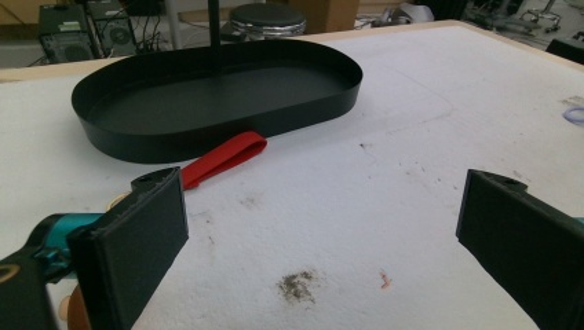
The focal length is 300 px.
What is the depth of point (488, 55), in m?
0.517
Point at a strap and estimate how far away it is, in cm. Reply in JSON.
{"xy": [244, 146], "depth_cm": 25.1}
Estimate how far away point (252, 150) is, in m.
0.265
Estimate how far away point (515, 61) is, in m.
0.510
